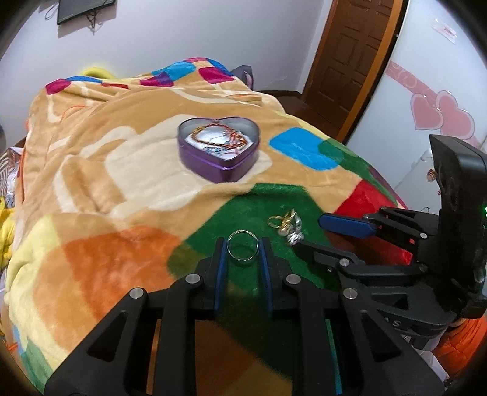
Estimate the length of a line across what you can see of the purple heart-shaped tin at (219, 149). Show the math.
Real span ≈ 8.7 cm
Edges: (179, 151), (257, 148)
Span in pixels = √((257 - 179)² + (151 - 148)²) = 78 px
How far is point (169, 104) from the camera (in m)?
0.26
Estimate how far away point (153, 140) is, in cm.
22.4
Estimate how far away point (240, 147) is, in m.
0.20
